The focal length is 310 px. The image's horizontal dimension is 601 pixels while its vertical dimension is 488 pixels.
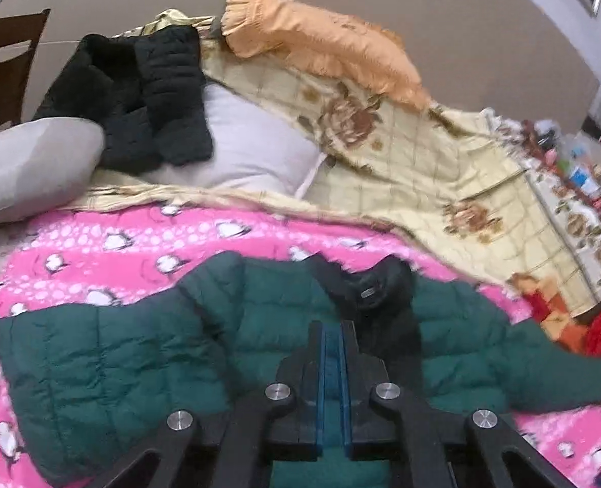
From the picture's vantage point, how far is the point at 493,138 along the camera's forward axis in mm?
1060

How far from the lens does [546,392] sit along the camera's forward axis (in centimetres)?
33.9

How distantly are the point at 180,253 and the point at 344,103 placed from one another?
2.217ft

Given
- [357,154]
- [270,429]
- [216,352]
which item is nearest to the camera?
[270,429]

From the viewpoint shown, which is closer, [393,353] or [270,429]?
[270,429]

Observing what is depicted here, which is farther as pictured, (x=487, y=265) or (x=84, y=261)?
(x=487, y=265)

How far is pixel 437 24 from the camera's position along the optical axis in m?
0.963

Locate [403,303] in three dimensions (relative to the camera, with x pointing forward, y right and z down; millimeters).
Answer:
(369, 126, 74)

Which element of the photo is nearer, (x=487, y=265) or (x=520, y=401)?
(x=520, y=401)

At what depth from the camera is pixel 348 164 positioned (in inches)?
36.32

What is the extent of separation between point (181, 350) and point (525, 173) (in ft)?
3.774

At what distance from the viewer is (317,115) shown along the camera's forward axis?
0.853m

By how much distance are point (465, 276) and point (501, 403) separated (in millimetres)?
354

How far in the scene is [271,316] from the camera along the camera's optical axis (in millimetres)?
321

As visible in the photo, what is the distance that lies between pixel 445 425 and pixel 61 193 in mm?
589

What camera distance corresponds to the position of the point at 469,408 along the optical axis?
0.317 meters

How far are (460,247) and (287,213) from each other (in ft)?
1.897

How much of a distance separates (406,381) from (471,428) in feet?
0.981

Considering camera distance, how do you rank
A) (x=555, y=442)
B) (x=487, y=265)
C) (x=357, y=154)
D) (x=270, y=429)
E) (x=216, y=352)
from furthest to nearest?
(x=357, y=154), (x=487, y=265), (x=555, y=442), (x=216, y=352), (x=270, y=429)

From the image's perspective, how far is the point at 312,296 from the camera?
1.160ft

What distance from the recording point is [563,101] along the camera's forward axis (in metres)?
1.202

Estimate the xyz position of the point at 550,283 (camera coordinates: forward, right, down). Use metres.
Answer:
(0.613, 0.640, 0.095)

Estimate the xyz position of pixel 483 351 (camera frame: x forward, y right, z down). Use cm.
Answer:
(37.4, 25.9, 15.3)
